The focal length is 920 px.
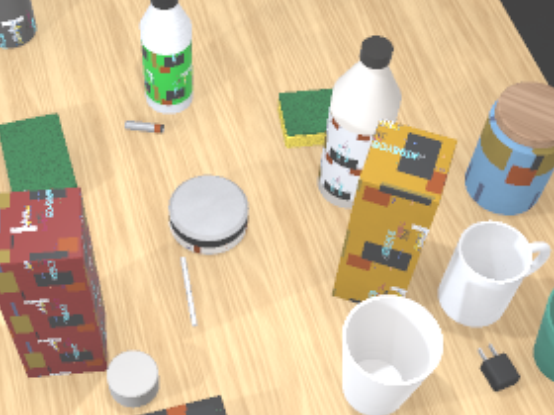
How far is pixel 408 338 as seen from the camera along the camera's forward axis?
2.850 feet

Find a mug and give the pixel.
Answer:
[489, 259]

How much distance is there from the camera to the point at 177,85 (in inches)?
41.36

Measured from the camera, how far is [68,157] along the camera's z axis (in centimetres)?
100.8

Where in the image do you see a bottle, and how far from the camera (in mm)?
(357,119), 905 mm

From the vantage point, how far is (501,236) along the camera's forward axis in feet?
3.04

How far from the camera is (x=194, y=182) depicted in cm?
98.6

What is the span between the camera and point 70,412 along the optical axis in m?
0.86

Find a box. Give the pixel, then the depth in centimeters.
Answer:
[392,210], 81.2 centimeters

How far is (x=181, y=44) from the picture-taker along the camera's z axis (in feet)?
3.29

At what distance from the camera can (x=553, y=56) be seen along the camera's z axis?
242.7cm

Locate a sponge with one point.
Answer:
(36, 155)
